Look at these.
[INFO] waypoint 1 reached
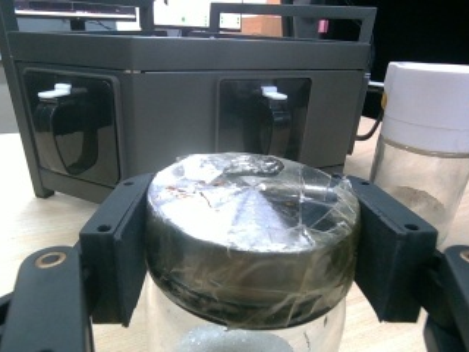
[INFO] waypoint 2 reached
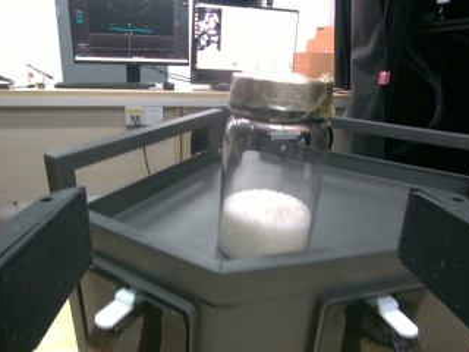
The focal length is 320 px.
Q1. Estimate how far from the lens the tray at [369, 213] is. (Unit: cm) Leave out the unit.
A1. 31.1

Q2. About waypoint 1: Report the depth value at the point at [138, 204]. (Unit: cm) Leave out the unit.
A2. 8.1

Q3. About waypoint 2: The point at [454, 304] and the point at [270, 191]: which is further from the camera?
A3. point at [270, 191]

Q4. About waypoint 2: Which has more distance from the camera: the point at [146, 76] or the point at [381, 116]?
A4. point at [146, 76]

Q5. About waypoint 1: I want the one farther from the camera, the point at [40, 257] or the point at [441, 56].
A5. point at [441, 56]

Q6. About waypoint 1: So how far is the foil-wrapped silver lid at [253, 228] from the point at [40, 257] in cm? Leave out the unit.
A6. 4.6

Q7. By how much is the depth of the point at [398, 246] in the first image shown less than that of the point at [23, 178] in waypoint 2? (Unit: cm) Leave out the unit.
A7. 132.7

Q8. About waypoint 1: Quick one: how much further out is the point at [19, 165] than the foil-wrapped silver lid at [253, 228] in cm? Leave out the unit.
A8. 24.0

